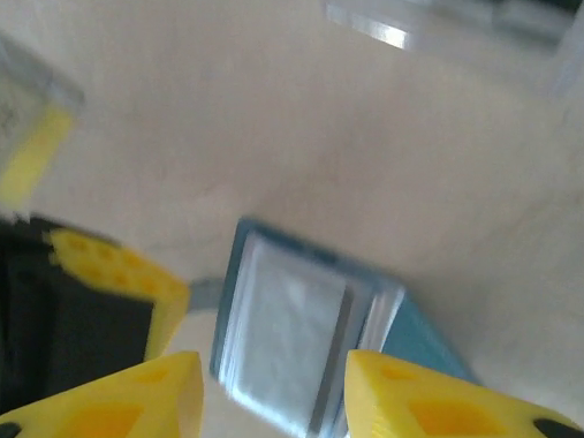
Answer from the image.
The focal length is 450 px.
> Distance of the point at [230, 280] from the lens? (in centimeters) Leave out the unit.
25.1
> What is the distance between the point at [161, 331] and the point at [319, 61], measured point to point? (in centimeters) Leave out the unit.
13.7
> Tell me the distance between the camera and the point at [357, 210]. (in centimeters) Leave out the unit.
21.5
> depth of the point at [161, 331]
(in centimeters) Leave out the unit.
16.8
> Next: the point at [262, 153] or the point at [484, 248], which is closer to the camera?
point at [484, 248]
> Would the point at [319, 61] be more than 51 cm from the camera in this shot?
No.
> how far is the point at [484, 248] from the point at [262, 153] in real life
(in centimeters) Leave out the unit.
11.3
> Give me the range from the camera to the point at [408, 350]. (in centimeters) Leave out the unit.
20.7
